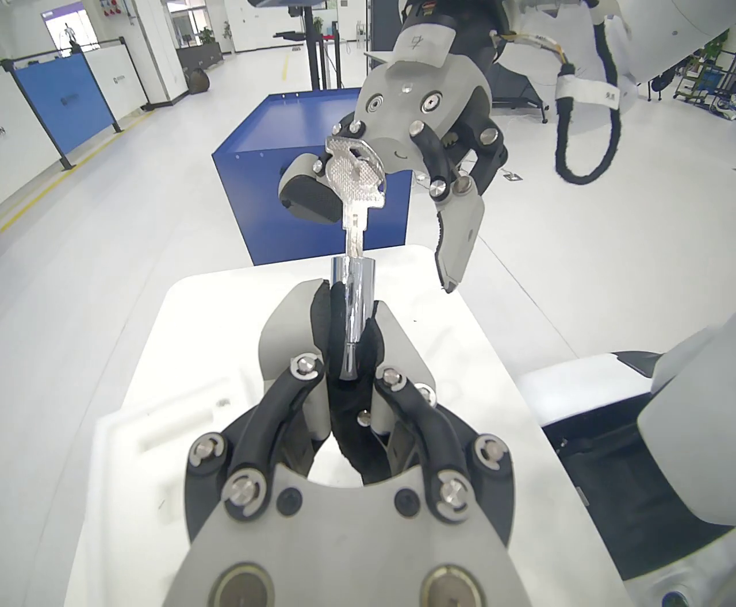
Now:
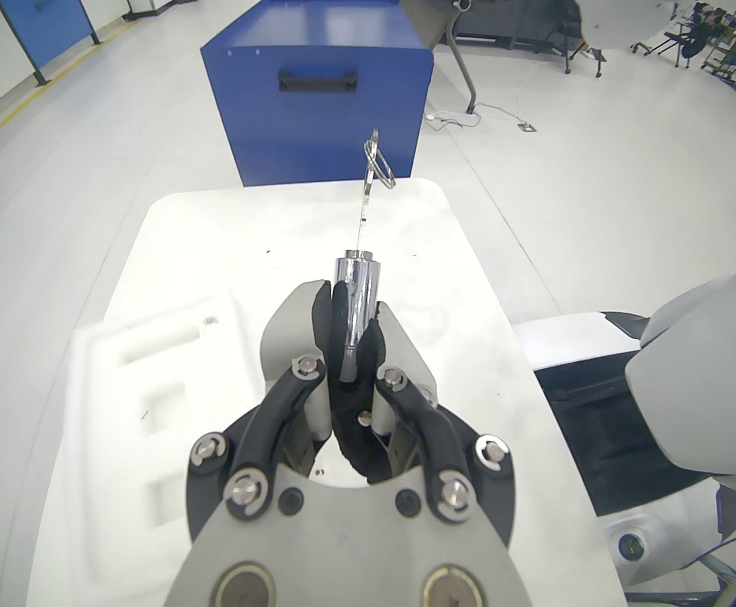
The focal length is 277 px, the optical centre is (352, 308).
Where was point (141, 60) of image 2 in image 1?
[159, 146]
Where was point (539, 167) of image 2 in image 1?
[530, 212]
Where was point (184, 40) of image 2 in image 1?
[197, 127]
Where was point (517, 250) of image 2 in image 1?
[520, 293]
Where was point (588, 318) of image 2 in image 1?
[600, 361]
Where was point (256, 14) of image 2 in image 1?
[259, 114]
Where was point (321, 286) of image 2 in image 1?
on the gripper
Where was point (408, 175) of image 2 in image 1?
[403, 242]
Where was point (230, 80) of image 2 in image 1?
[239, 178]
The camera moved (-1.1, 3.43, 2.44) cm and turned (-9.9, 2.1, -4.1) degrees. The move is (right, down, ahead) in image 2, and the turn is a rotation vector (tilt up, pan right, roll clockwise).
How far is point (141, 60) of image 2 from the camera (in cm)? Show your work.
Same point in image 1: (159, 146)
Lens distortion: too large to triangulate
Depth by eye ≈ 273.9 cm
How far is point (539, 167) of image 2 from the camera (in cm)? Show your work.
Same point in image 1: (530, 212)
Lens distortion: too large to triangulate
Depth by eye ≈ 175.3 cm
